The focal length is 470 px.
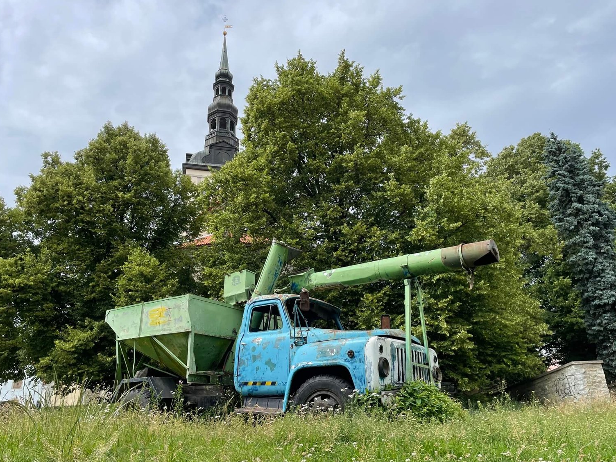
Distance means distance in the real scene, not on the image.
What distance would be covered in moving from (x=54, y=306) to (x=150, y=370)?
888cm

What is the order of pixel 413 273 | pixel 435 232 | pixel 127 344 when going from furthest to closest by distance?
1. pixel 435 232
2. pixel 127 344
3. pixel 413 273

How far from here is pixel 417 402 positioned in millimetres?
6762

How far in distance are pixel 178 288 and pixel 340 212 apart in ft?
23.9

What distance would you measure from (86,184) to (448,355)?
48.0 ft

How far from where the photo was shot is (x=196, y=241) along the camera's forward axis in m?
22.4

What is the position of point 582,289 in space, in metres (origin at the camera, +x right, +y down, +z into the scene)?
(11.88, 2.54, 20.32)

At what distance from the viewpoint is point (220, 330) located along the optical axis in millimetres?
9413

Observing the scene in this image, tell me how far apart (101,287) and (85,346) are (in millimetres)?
2407

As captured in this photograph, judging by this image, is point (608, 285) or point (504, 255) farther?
point (608, 285)

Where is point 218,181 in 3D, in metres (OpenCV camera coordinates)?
(-3.12, -1.73, 16.14)

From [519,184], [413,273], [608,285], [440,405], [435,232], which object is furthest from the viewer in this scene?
[519,184]

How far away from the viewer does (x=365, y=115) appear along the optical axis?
1680 cm

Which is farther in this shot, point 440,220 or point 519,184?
point 519,184

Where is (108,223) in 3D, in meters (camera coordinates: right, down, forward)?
(-7.93, -0.32, 18.41)

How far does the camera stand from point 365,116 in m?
16.9

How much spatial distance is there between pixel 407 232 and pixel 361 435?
10319 mm

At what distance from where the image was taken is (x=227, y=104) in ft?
186

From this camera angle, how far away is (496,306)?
1400 cm

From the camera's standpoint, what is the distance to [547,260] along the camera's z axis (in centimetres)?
2309

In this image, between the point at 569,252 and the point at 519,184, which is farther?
the point at 519,184

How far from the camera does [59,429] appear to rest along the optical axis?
14.5 feet

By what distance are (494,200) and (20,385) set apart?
19840mm
